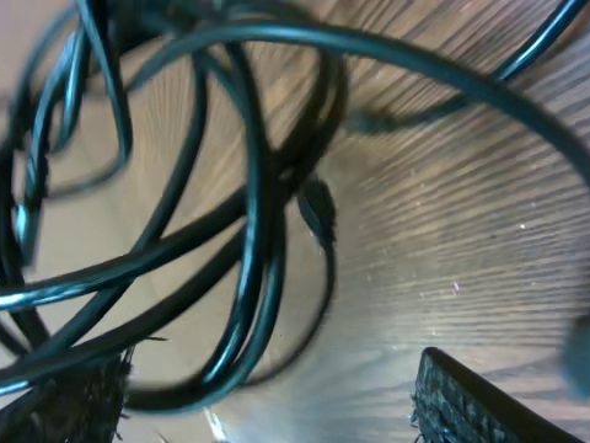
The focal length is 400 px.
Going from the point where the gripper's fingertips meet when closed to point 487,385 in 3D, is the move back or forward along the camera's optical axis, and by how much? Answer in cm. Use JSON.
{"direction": "back", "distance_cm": 2.1}

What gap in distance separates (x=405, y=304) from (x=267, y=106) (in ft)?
0.440

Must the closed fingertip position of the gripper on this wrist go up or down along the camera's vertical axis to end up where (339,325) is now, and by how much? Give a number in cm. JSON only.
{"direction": "down", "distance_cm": 3.3}

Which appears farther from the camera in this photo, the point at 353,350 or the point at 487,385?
the point at 353,350

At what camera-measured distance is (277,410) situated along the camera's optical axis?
1.474 ft

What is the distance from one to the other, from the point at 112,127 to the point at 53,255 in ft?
1.204

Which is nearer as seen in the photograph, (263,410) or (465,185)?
(465,185)

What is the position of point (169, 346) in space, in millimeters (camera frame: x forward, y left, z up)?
(834, 267, -265)

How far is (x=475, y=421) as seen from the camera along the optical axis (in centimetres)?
6.9

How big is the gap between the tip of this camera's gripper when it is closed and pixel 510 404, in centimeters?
4.9

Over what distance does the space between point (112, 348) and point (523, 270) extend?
0.441 ft

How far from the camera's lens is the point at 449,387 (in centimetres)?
7.8

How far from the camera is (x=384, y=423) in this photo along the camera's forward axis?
265 millimetres

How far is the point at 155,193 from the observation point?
529mm

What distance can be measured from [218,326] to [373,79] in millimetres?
431

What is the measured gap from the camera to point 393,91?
0.159m

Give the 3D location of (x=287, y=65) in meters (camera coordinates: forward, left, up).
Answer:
(0.205, 0.004, 0.080)

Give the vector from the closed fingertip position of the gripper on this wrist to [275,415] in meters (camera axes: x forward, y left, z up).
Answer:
(0.365, 0.018, -0.190)

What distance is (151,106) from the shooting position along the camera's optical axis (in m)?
0.405

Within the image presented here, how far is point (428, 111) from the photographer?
5.90 inches

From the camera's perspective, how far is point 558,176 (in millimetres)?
123

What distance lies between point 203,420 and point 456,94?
33.41 inches

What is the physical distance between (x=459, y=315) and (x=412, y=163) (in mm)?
70

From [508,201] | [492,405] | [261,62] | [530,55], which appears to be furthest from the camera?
[261,62]

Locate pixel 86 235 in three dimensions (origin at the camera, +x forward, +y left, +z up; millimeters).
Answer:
(839, 450, -31)

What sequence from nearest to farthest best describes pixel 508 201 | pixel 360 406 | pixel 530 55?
pixel 530 55 → pixel 508 201 → pixel 360 406

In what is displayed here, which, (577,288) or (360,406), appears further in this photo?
(360,406)
